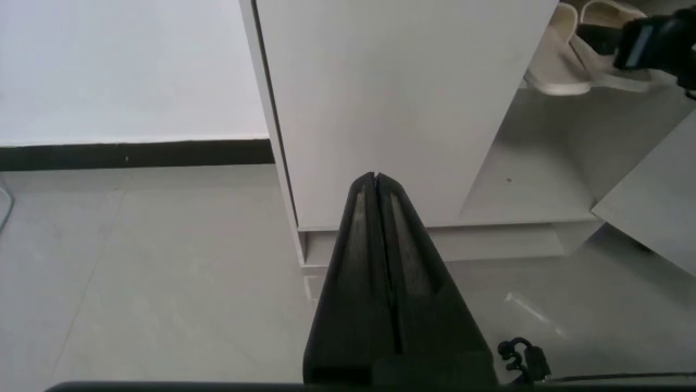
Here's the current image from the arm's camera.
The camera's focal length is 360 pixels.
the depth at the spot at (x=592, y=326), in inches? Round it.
26
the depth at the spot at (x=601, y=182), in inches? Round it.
23
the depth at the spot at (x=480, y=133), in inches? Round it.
17
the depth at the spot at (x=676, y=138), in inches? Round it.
18
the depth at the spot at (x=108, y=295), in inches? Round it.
27
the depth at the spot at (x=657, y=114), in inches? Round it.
19
